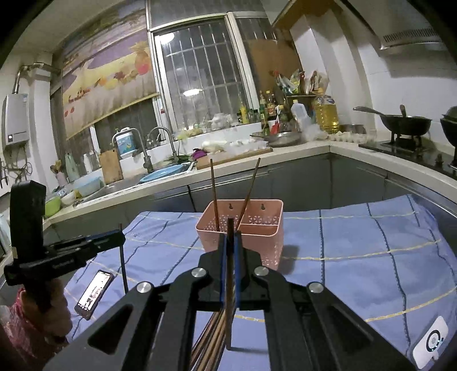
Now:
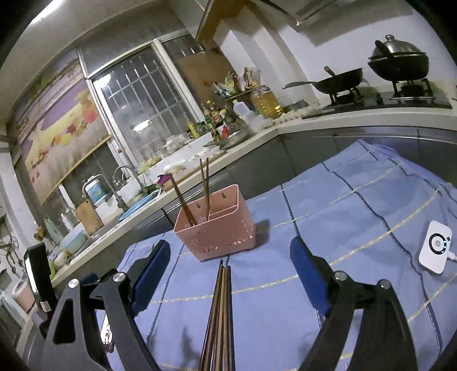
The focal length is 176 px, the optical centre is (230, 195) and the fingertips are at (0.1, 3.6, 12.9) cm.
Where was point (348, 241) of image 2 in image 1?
[368, 305]
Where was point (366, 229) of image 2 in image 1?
[387, 300]
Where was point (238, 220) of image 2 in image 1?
[271, 244]
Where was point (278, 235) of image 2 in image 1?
[303, 270]
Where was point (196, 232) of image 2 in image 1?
[219, 236]
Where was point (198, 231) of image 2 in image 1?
[223, 236]
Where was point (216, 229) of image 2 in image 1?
[244, 243]
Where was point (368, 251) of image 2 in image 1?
[380, 324]
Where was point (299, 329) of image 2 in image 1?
out of view
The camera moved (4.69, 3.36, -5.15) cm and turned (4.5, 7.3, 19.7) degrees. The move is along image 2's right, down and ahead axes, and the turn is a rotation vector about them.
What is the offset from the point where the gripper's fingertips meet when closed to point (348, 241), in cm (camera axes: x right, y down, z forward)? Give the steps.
In image 1: (368, 305)
Lens distortion: too large to triangulate
Depth by eye ≈ 24.9 cm
Right of the camera ≈ 20.7 cm
Down from the camera ≈ 8.0 cm
From the fingertips = (right, down, depth) − fingertips = (20.7, 8.0, 24.9) − (0.1, 3.6, 12.9) = (20.6, 4.4, 12.0) cm
Between the fingers? no
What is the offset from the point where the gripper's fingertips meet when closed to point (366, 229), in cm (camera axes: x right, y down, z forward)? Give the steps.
In image 1: (387, 300)
Lens distortion: too large to triangulate
Depth by eye ≈ 24.0 cm
Right of the camera ≈ 24.4 cm
Down from the camera ≈ 6.2 cm
From the fingertips = (right, down, depth) − fingertips = (24.4, 6.2, 24.0) − (0.1, 3.6, 12.9) = (24.3, 2.6, 11.1) cm
Between the fingers? no
